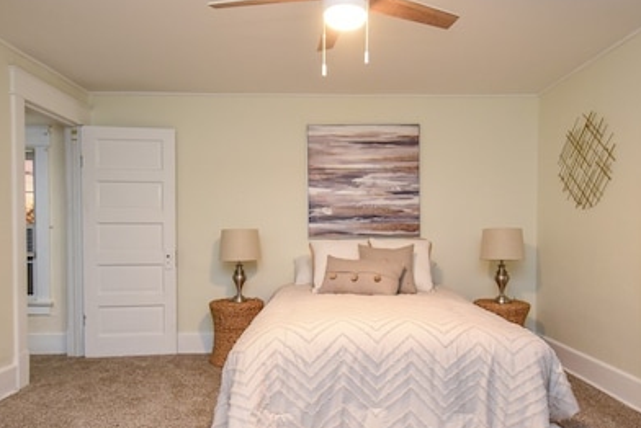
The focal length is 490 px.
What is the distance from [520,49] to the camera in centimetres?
329

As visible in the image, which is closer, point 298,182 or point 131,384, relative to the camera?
point 131,384

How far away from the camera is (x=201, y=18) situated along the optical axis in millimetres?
2826

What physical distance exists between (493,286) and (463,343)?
2321 mm

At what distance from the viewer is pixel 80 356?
4177 mm

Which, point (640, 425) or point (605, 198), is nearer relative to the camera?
point (640, 425)

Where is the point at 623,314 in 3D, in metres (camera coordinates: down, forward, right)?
(0.64, 3.03, 1.94)

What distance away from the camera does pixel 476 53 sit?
3357 mm

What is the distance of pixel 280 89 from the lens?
4.25 meters

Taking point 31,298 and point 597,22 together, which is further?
point 31,298

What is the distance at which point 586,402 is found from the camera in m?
2.95

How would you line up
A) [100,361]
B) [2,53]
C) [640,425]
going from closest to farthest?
[640,425]
[2,53]
[100,361]

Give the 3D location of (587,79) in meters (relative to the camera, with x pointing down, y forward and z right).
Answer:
(-0.98, 3.52, 1.96)

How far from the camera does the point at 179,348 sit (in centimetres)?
426

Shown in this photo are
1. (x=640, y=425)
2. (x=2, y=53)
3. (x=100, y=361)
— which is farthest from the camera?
(x=100, y=361)

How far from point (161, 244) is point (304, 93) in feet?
6.00

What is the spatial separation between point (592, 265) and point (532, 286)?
976 mm

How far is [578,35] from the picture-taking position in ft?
9.92

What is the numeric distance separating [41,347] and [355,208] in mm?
3043

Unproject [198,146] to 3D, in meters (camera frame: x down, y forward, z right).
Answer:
(-0.60, 4.40, -1.08)

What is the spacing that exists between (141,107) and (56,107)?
0.74m

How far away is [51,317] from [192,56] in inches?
105

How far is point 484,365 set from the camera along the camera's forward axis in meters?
2.19
